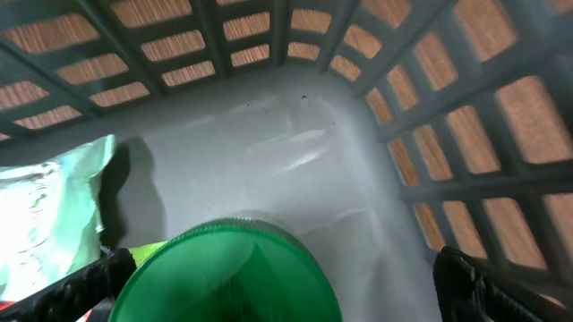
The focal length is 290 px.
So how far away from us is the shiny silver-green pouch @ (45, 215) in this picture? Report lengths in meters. It's 0.123m away.
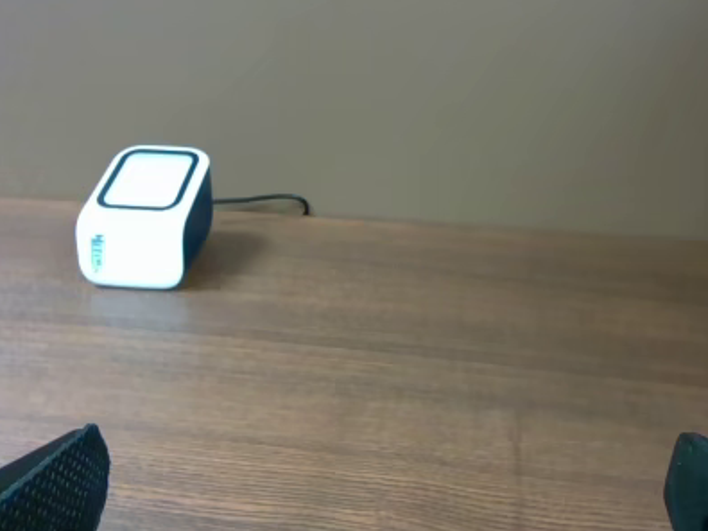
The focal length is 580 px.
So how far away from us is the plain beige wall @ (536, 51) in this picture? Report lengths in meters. It's 0.533m away.
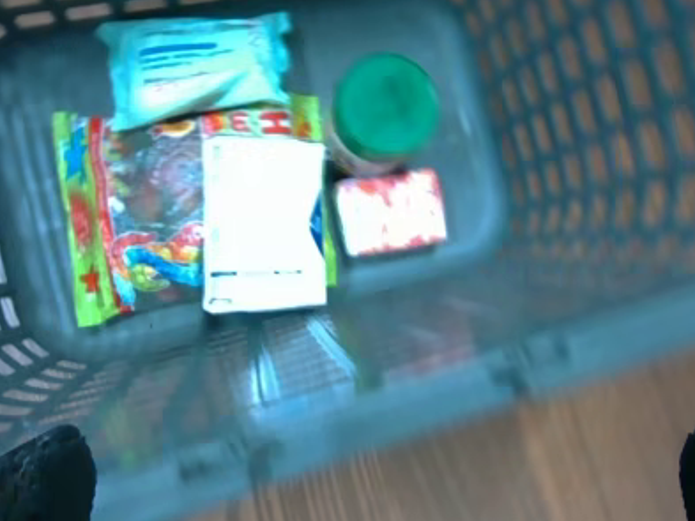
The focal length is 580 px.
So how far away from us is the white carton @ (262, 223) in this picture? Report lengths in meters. It's 0.378m away.
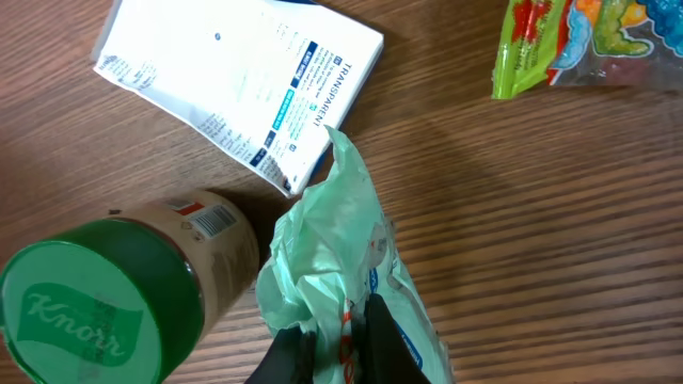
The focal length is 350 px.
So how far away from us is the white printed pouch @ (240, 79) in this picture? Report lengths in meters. It's 0.148m away.
